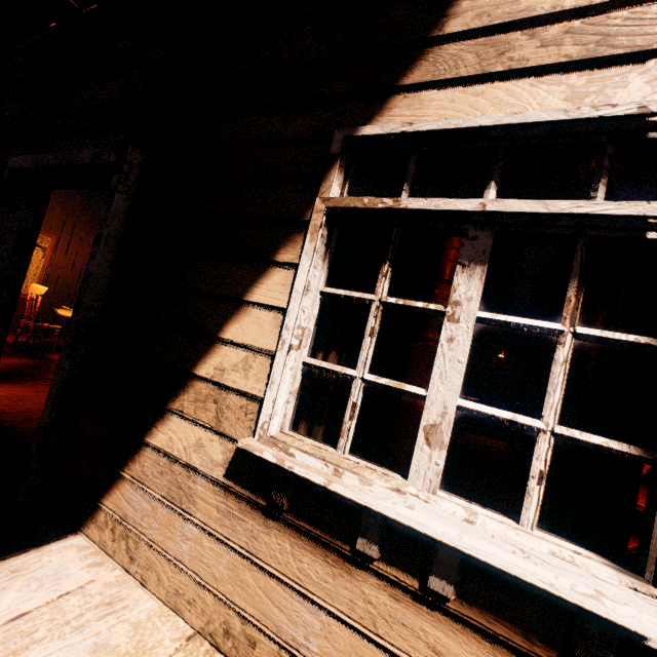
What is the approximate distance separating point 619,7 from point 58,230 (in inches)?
417

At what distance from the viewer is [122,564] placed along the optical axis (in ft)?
5.55

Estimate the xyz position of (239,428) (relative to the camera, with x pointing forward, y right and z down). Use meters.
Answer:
(1.52, -0.41, 0.46)

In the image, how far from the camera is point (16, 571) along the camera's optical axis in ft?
5.05

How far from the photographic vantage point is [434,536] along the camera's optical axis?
1.03 meters

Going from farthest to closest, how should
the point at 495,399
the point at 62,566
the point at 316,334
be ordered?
1. the point at 316,334
2. the point at 495,399
3. the point at 62,566

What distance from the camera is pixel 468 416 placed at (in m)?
9.98

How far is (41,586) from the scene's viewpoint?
58.8 inches

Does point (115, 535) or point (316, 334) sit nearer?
point (115, 535)

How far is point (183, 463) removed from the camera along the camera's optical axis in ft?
5.35

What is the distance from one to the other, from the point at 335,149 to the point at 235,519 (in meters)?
1.74

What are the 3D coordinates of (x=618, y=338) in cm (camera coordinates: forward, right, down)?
(104, 91, 3)

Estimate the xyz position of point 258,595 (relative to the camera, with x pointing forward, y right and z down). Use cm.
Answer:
(136, -29, 110)

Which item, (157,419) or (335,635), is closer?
(335,635)

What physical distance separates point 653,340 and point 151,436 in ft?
7.05

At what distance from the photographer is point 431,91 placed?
1405 millimetres

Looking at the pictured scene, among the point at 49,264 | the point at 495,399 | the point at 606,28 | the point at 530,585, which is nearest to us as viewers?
the point at 530,585

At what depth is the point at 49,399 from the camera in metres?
2.01

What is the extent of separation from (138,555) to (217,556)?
523mm

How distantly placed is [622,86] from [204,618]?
261cm

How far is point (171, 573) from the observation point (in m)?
1.57

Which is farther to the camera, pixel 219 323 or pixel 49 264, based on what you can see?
pixel 49 264

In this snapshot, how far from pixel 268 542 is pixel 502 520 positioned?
36.0 inches
